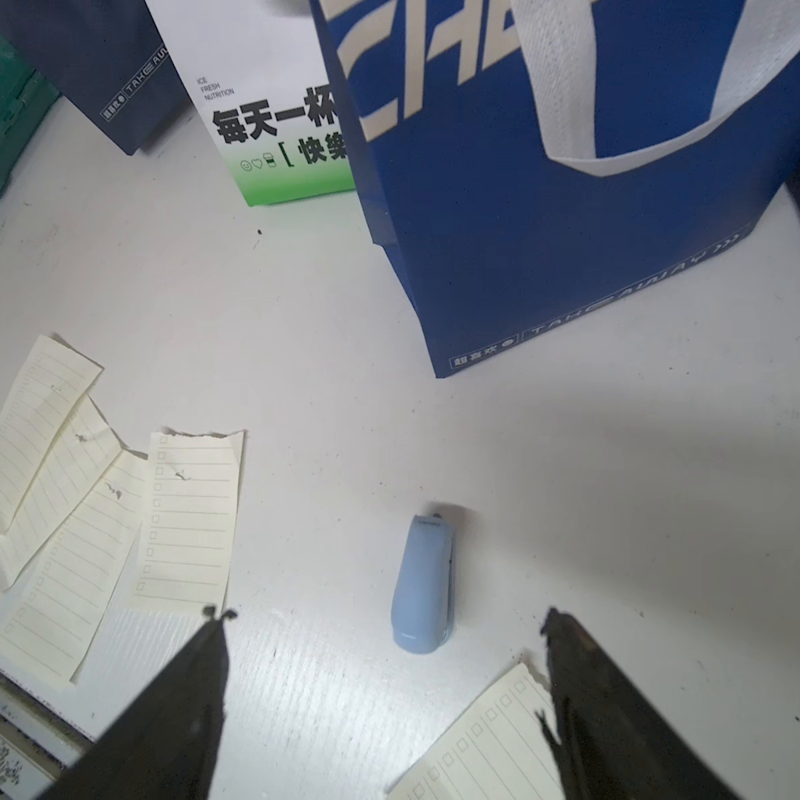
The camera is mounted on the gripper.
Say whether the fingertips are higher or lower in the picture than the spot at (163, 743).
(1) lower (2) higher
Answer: 2
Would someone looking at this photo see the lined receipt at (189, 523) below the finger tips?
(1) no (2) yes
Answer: 1
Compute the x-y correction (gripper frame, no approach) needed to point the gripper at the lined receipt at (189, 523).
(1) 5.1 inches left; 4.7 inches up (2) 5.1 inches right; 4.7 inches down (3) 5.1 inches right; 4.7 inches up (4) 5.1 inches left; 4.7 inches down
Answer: 4
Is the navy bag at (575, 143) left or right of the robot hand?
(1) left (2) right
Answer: 2
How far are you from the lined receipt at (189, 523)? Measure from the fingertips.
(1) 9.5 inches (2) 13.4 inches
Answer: 1
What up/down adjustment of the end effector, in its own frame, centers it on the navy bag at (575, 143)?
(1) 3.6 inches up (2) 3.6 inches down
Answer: 1
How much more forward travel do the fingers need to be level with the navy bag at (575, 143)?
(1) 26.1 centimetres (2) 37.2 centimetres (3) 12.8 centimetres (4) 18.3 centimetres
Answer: 3
